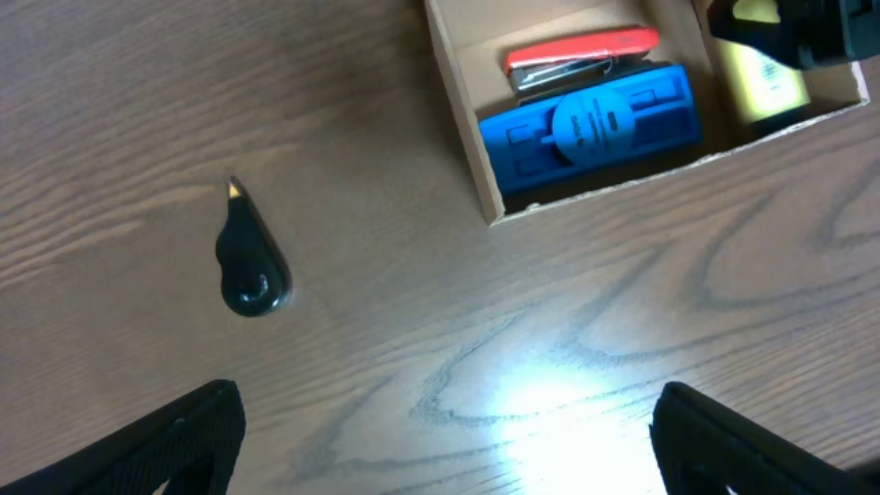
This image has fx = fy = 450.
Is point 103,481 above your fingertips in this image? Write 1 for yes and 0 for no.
0
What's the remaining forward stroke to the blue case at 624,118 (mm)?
227 millimeters
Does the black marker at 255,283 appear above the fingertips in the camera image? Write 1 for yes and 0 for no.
1
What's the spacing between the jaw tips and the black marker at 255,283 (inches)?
9.9 inches
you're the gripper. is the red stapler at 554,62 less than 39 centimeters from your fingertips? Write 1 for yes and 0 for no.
1
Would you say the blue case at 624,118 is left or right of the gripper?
right
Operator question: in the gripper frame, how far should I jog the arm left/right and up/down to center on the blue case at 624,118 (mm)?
right by 119 millimeters, then up by 20 millimeters
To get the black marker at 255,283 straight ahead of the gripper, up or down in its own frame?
down
